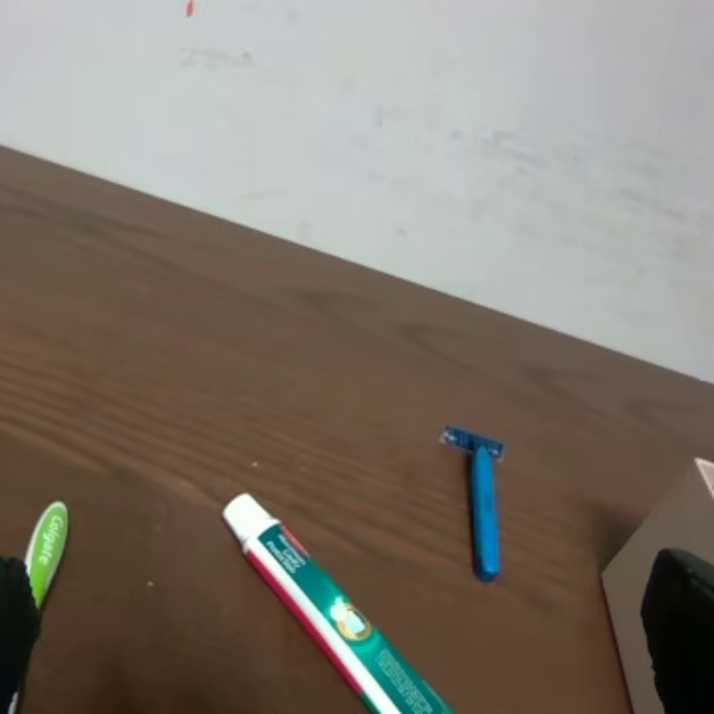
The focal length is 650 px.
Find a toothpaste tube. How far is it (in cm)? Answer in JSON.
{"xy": [340, 631], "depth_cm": 26.2}
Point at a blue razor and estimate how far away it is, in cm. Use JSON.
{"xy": [484, 447], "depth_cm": 40.4}
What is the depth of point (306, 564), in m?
0.279
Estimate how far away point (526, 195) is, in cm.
56.5
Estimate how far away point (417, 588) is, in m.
0.315
